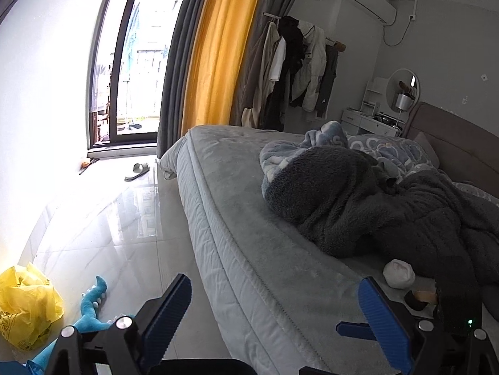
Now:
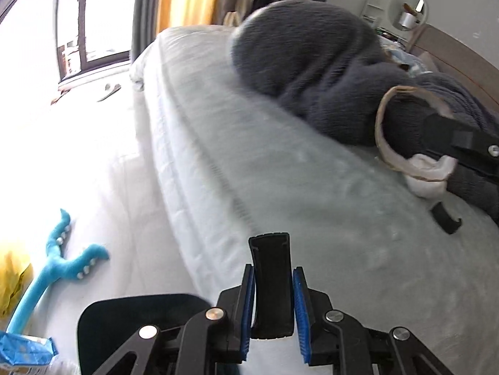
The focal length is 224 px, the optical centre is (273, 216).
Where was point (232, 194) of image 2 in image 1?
[275, 299]
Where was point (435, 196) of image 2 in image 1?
[406, 286]
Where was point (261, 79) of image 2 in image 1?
[286, 214]
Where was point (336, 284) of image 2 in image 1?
[333, 345]
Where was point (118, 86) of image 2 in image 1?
[146, 168]
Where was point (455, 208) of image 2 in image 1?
[428, 290]
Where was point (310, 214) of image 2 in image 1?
[319, 310]
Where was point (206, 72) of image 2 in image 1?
[244, 197]
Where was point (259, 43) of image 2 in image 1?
[286, 189]
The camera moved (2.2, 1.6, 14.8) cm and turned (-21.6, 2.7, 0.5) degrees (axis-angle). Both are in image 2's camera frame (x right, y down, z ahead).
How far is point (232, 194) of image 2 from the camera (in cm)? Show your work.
Same point in image 1: (275, 299)
Lens distortion: small
With the camera's turn undone = (275, 299) rotated by (21.6, -2.7, -0.5) degrees = (265, 211)
Parallax in x = 265 - 232 = 33 px
Pixels from centre = 265 - 273 = -8 px
Depth = (focal length × move right - pixels from centre × move ahead) / parallax = (224 × 2.2 - (-8) × 14.8) / 33 = (492.8 - (-118.4)) / 33 = 611.2 / 33 = 18.5 cm
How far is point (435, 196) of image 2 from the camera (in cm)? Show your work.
Same point in image 1: (406, 286)
Lens distortion: too large to triangulate
Depth ≈ 23.0 cm
